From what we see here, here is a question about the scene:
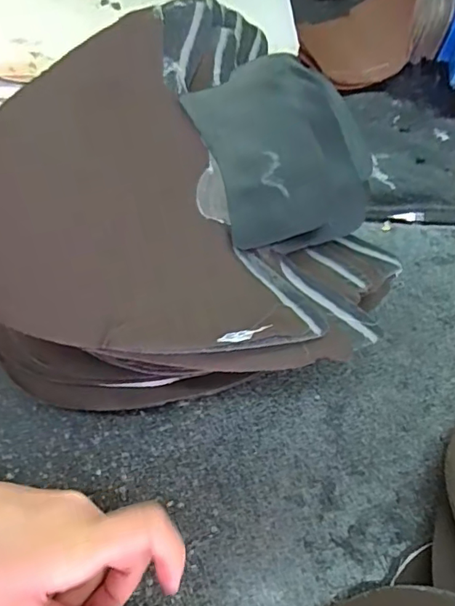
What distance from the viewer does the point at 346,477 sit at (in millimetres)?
281

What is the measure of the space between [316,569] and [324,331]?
138mm

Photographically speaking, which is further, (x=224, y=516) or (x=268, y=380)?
(x=268, y=380)

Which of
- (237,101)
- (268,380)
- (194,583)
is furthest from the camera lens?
(268,380)

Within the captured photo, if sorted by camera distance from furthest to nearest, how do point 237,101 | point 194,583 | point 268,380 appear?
1. point 268,380
2. point 237,101
3. point 194,583

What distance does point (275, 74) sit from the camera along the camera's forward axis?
29.3 centimetres

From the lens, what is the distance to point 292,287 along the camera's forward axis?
242mm

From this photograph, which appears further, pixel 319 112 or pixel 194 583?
pixel 319 112

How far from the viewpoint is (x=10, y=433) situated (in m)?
0.283

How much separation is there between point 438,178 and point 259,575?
33.3 centimetres

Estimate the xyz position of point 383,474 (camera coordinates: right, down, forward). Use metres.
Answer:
(0.095, 0.105, 0.283)

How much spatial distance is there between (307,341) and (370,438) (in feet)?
0.347

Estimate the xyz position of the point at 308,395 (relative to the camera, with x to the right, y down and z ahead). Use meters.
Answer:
(0.051, 0.061, 0.306)

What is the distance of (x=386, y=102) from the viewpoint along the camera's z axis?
452 mm

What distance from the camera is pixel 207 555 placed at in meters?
0.255

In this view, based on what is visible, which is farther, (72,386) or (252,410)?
(252,410)

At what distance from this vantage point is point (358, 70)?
0.457 metres

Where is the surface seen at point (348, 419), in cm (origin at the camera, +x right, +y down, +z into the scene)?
(7.6, 7.5, 29.9)

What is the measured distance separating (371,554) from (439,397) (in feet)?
0.359

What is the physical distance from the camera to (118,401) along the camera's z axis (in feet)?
0.878

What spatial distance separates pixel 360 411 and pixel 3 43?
1.288 feet

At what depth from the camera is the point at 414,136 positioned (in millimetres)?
437
